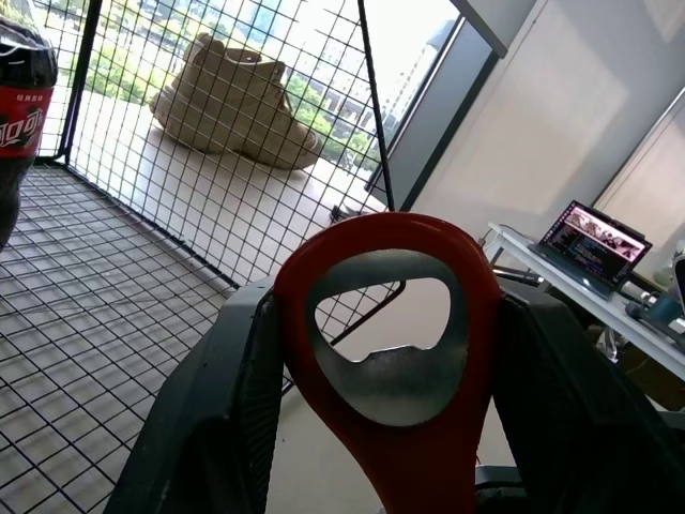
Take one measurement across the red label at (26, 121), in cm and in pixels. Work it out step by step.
True size ≈ 2.9 cm
Edges: (26, 89), (26, 155)
Apparent size = 155 - 89 = 66 px
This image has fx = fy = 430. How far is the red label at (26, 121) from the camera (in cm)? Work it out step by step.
Distance = focal length · true size / apparent size = 430 · 2.9 / 66 = 18.9 cm
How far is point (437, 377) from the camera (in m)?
0.090
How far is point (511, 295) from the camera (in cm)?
8.0
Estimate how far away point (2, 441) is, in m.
0.145
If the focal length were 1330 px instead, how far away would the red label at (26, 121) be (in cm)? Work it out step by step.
Distance = focal length · true size / apparent size = 1330 · 2.9 / 66 = 58.4 cm
